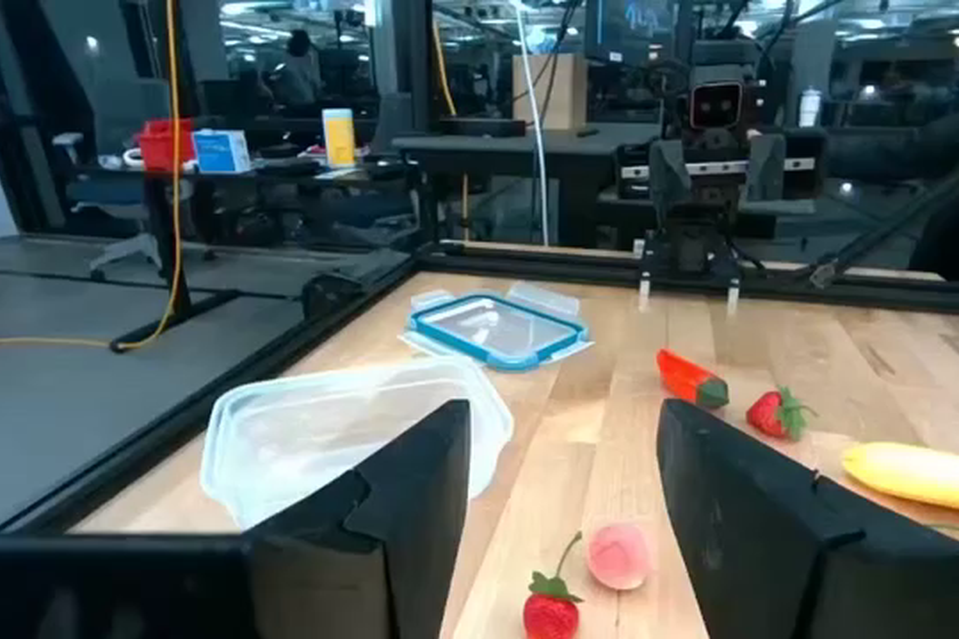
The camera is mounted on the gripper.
If a visual-servo error is the strawberry at (778, 410)'s pixel position minus the pink fruit at (620, 550)'s, does the x part of that error point left or right?
right

If the items were numbered upward starting from the bottom of the picture, which of the pink fruit at (620, 550) or the strawberry at (778, 410) gets the smaller number?
the pink fruit

If a wiper moved rightward across the whole photo, which would it pass later, the strawberry at (778, 410) or the pink fruit at (620, 550)?
the strawberry

